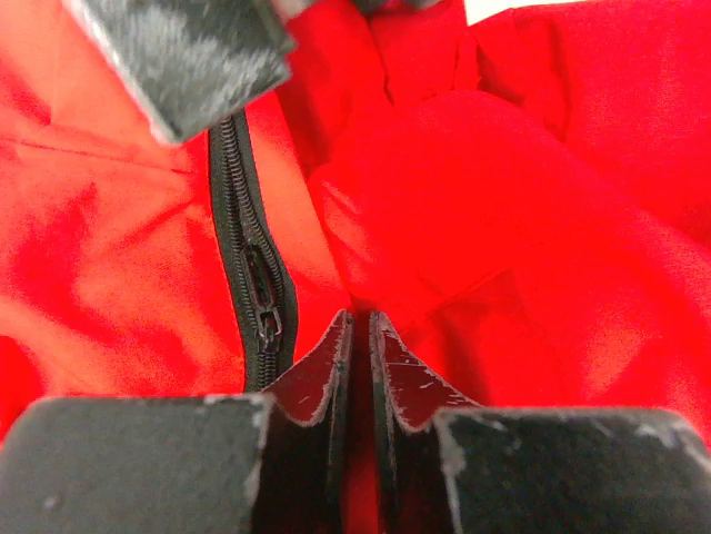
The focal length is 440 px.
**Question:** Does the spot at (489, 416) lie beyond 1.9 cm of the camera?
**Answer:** yes

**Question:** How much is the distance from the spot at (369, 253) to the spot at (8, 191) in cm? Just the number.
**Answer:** 13.7

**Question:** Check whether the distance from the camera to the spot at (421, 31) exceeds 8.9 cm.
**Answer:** yes

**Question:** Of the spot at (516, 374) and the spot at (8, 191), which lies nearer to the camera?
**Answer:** spot at (516, 374)

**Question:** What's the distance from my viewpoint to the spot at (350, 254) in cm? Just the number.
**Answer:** 13.9

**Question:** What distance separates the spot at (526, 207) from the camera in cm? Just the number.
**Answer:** 13.6

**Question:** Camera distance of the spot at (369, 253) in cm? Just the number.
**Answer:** 13.8

